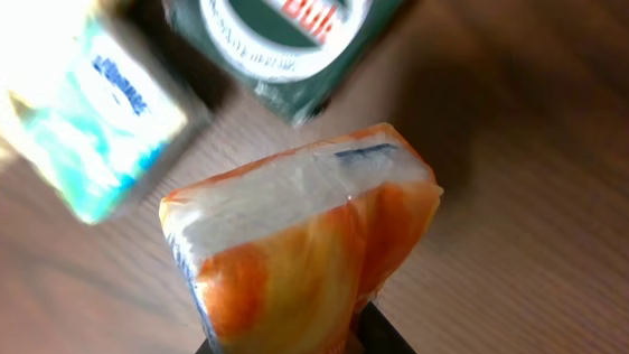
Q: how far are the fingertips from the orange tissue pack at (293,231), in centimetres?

Distance from the claw tips to the orange tissue pack at (293,231) is estimated at 4.1 cm.

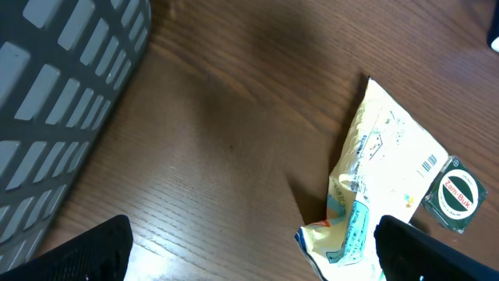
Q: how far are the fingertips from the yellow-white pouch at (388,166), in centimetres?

Distance from the claw tips to the yellow-white pouch at (388,166) is estimated at 20.5 cm.

